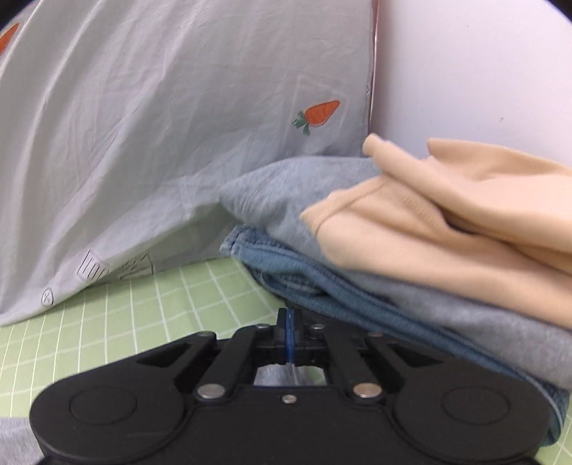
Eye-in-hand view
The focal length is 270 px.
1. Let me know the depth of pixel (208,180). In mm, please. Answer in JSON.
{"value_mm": 294}
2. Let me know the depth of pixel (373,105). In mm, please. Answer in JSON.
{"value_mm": 384}
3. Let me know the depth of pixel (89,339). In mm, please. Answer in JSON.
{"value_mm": 226}
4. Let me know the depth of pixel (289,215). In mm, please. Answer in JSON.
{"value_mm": 173}
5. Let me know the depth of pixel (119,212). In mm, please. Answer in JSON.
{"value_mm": 267}
